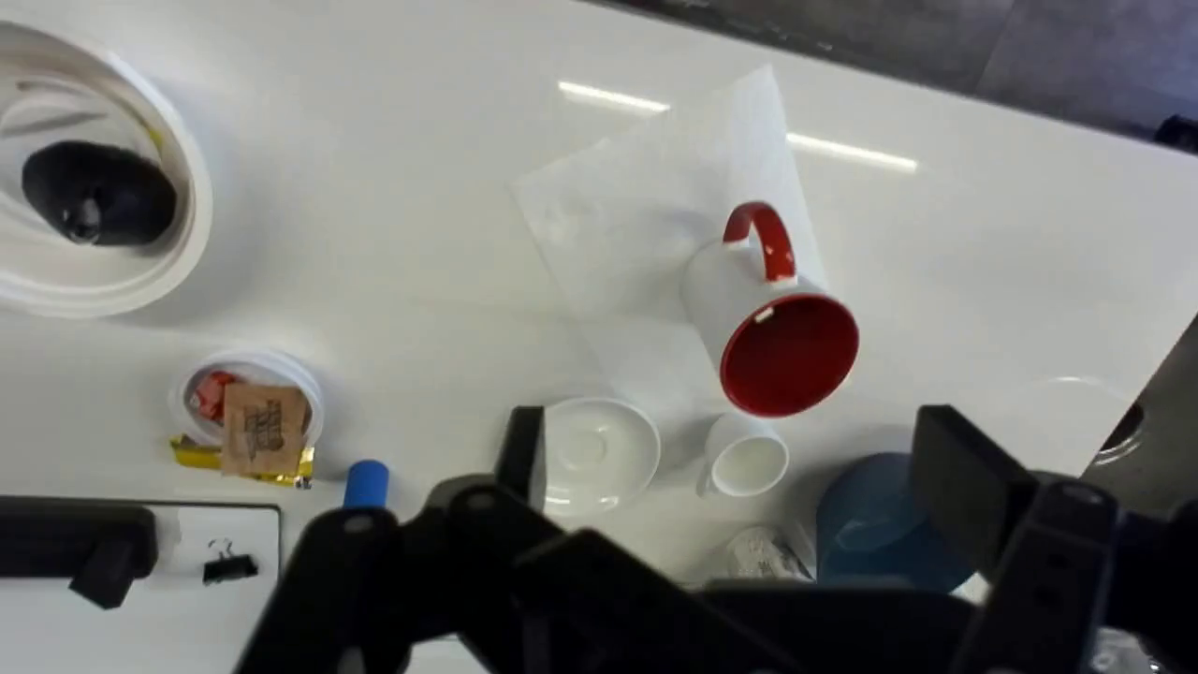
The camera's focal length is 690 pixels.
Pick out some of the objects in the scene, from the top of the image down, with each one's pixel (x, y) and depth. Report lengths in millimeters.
1. white bowl: [56, 84], 347 mm
2. black computer mouse: [90, 193], 331 mm
3. white napkin: [618, 222], 454 mm
4. white and red mug: [778, 344], 443 mm
5. white bowl: [264, 367], 446 mm
6. brown paper packet: [264, 426], 453 mm
7. white saucer: [601, 453], 547 mm
8. yellow wrapper: [187, 453], 460 mm
9. small white cup: [745, 456], 548 mm
10. blue cap: [367, 484], 497 mm
11. blue cup: [870, 529], 654 mm

